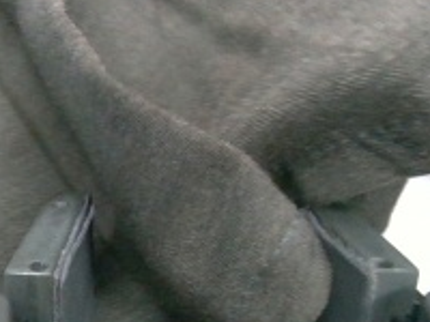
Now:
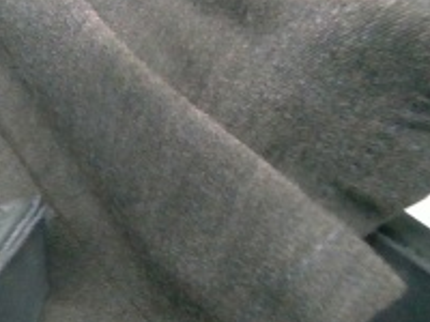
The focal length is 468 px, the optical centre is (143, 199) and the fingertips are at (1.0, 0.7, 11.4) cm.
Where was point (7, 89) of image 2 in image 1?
[46, 107]
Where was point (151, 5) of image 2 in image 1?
[180, 43]
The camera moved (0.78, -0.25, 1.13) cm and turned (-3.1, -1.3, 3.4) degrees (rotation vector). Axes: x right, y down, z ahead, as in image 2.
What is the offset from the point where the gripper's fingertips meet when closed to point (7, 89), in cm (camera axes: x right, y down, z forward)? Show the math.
Match in image 1: (46, 107)
Lens distortion: small
Corrected for the turn = (46, 107) rotated by (3.1, 1.3, -3.4) degrees = (50, 87)
Shift in x = 50 − 7 = 43 px
Pixels from centre = 50 − 143 = -93 px
Depth = (focal length × move right − pixels from centre × move ahead) / shift = (468 × 0.78 − (-93) × 1.13) / 43 = (365.04 − (-105.09)) / 43 = 470.13 / 43 = 10.9 cm
Right of the camera = (x − centre x) × depth / focal length = (7 − 143) × 10.9 / 468 = -3.2 cm
Down from the camera = (y − centre y) × depth / focal length = (89 − 199) × 10.9 / 468 = -2.6 cm
Offset = (right, down, depth) − fingertips = (-3.2, -2.6, 10.9) − (1.0, 0.7, 11.4) = (-4.2, -3.3, -0.5) cm
Between the fingers? no
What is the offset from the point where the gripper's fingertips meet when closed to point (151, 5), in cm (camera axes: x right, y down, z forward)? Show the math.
Match in image 1: (180, 43)
Lens distortion: small
Corrected for the turn = (180, 43) rotated by (3.1, 1.3, -3.4) degrees = (181, 12)
Shift in x = 181 − 151 = 30 px
Pixels from centre = 181 − 143 = 38 px
Depth = (focal length × move right − pixels from centre × move ahead) / shift = (468 × 0.78 − 38 × 1.13) / 30 = (365.04 − 42.94) / 30 = 322.1 / 30 = 10.7 cm
Right of the camera = (x − centre x) × depth / focal length = (151 − 143) × 10.7 / 468 = 0.2 cm
Down from the camera = (y − centre y) × depth / focal length = (5 − 199) × 10.7 / 468 = -4.4 cm
Offset = (right, down, depth) − fingertips = (0.2, -4.4, 10.7) − (1.0, 0.7, 11.4) = (-0.8, -5.1, -0.7) cm
Between the fingers? no
